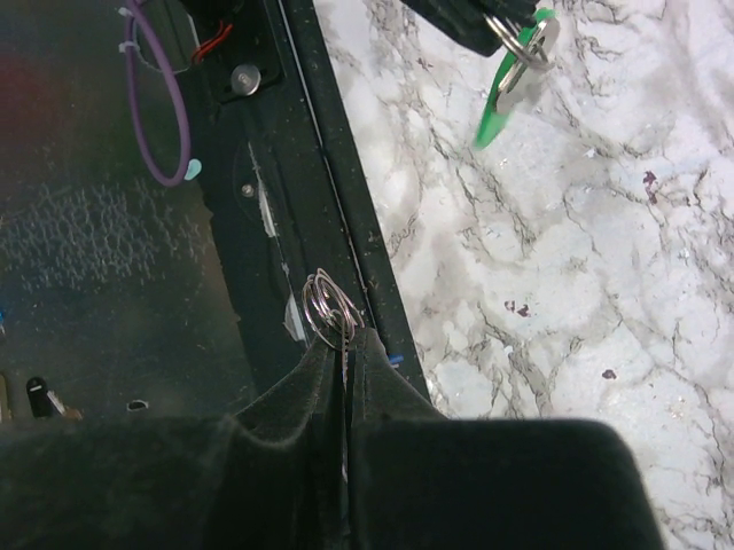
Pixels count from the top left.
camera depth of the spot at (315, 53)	40.3 centimetres.
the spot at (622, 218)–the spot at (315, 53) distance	29.5 centimetres.
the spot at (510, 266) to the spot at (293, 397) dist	30.5 centimetres.
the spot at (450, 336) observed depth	37.4 centimetres.
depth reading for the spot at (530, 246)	35.7 centimetres.
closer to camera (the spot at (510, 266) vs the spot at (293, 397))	The spot at (293, 397).
